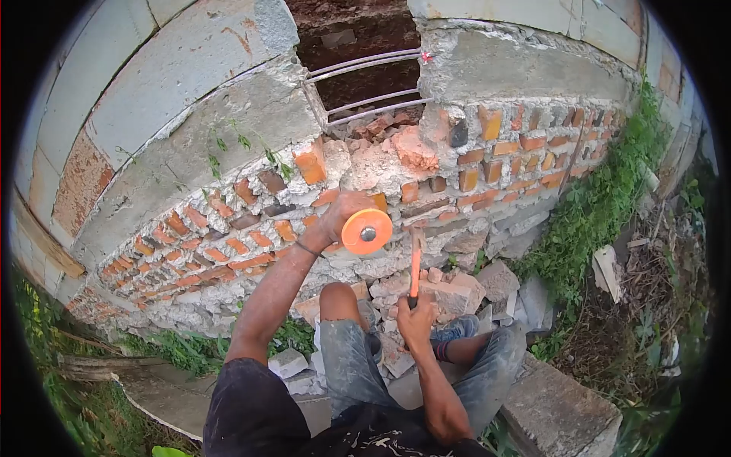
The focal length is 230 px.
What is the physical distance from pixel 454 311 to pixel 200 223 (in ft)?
3.155

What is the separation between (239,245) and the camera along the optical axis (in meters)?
0.601

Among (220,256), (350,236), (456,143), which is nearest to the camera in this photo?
(350,236)

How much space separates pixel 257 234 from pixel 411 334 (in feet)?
1.492

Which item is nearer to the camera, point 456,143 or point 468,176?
point 456,143

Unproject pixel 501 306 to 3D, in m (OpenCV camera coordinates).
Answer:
(0.791, 0.425, 1.191)

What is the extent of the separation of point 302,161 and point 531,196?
0.854 metres

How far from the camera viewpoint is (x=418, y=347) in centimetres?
40.3

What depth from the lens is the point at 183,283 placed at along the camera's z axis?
720 mm

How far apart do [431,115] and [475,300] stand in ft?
2.942

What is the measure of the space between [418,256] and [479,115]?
1.116 feet

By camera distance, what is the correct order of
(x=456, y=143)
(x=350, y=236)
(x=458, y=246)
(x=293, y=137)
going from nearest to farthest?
(x=350, y=236), (x=293, y=137), (x=456, y=143), (x=458, y=246)

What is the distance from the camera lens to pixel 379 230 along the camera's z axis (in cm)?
35.2

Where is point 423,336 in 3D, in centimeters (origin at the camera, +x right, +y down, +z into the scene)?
(10.5, 19.4, 41.2)

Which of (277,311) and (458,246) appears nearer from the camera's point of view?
(277,311)

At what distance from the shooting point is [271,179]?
447 millimetres

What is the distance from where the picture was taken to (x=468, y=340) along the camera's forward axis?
571mm

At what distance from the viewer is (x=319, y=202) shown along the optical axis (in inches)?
20.62

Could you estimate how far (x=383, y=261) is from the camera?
2.909 feet

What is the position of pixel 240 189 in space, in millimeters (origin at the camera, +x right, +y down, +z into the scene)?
(-280, -99, 450)

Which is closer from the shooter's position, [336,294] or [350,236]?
[350,236]

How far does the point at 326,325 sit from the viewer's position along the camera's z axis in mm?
502

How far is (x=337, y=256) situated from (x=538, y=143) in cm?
74.2
